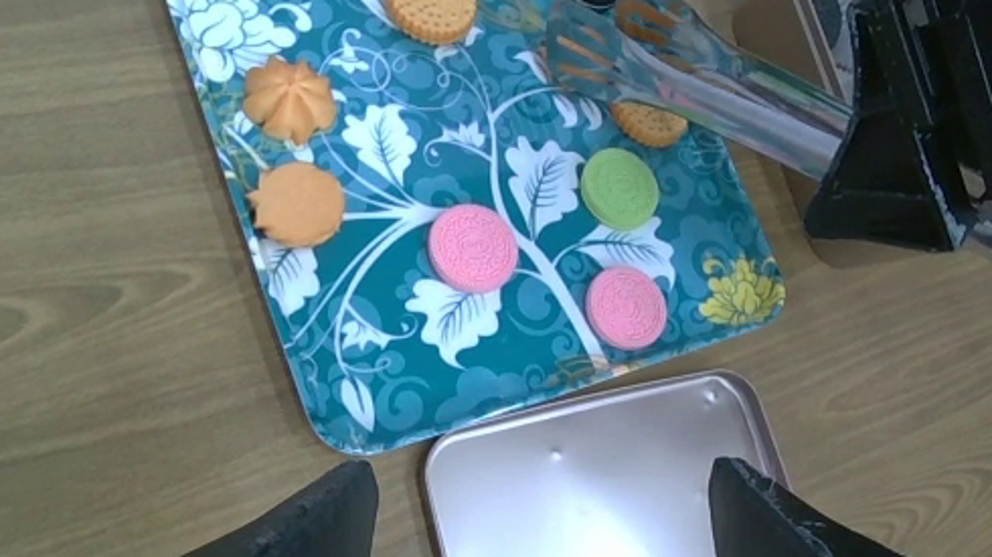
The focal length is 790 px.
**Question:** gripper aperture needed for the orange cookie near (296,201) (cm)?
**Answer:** 4 centimetres

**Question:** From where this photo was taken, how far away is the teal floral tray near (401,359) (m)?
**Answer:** 0.36 metres

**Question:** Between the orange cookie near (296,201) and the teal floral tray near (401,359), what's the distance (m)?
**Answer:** 0.08 metres

